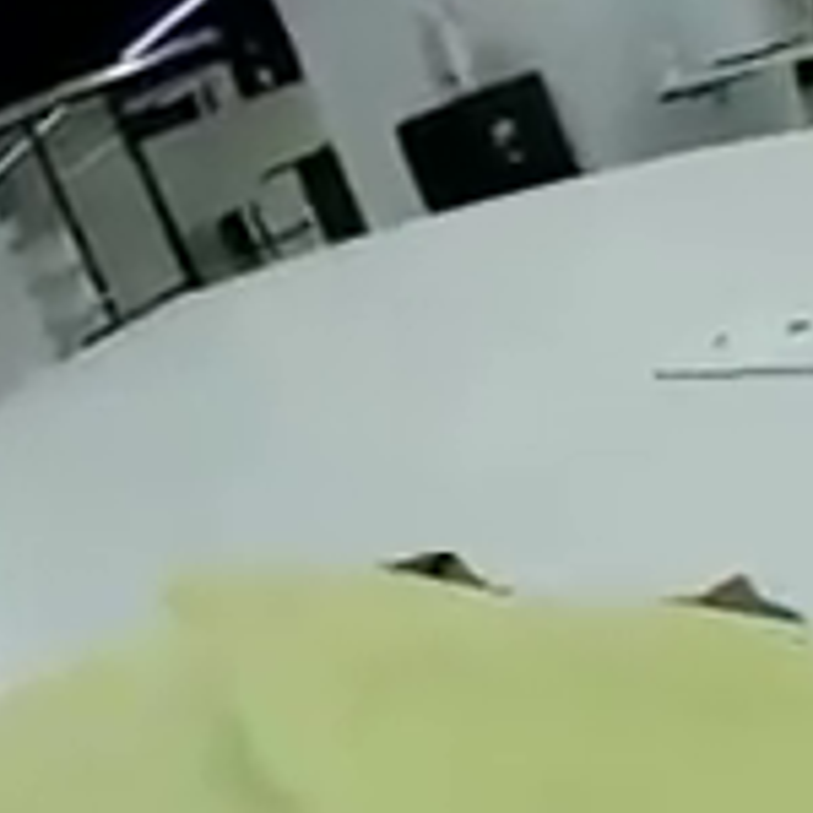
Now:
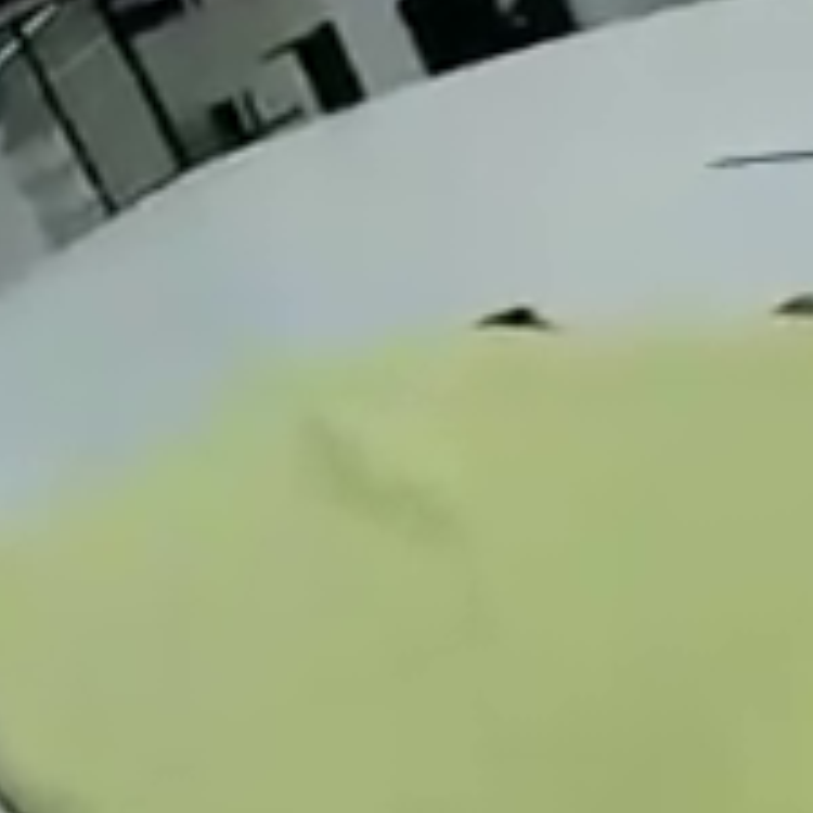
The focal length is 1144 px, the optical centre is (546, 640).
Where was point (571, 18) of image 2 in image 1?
[570, 156]
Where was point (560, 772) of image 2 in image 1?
out of view
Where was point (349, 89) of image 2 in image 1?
[349, 217]
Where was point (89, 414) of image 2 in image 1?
[24, 597]
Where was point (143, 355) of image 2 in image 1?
[86, 531]
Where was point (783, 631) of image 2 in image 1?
out of view
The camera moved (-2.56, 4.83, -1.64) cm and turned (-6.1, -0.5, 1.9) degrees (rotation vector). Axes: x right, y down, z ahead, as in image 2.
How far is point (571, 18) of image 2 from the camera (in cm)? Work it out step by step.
In image 1: (570, 156)
Lens distortion: too large to triangulate
Depth ≈ 249.4 cm
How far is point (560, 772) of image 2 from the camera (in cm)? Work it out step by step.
In image 1: out of view, so can't triangulate
Depth ≈ 18.4 cm
